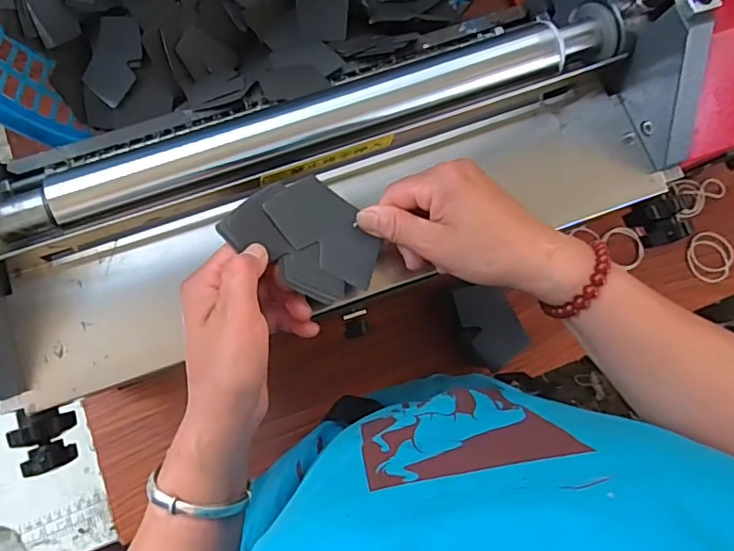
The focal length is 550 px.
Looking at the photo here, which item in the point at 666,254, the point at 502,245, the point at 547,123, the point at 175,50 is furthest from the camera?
the point at 666,254

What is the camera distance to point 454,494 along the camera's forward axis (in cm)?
22.7

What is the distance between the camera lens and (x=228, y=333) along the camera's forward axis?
29.8cm

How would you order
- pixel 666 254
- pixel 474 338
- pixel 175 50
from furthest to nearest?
pixel 666 254 → pixel 474 338 → pixel 175 50

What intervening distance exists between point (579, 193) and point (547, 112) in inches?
2.68

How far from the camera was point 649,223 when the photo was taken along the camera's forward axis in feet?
1.565

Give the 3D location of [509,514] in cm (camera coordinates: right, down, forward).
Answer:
(4.9, 8.5, 21.1)

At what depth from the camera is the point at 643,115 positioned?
445mm

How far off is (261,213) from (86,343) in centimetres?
16.0

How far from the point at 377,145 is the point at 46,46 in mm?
345

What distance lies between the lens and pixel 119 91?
49.3 centimetres

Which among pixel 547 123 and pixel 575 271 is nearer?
pixel 575 271

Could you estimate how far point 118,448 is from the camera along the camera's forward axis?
54.5 cm

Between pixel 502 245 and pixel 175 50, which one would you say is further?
pixel 175 50

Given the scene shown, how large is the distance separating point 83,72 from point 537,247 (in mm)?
450

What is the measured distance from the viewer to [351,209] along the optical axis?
1.217 ft

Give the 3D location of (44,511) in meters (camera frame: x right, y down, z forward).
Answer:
(-0.320, 0.233, 0.523)

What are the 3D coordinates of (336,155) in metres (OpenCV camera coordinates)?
(-0.023, -0.086, 0.387)

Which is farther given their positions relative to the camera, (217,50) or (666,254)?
(666,254)

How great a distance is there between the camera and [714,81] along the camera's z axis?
0.465m

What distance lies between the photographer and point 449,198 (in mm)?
335

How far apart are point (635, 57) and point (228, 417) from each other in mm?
391

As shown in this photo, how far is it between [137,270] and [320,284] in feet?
0.454
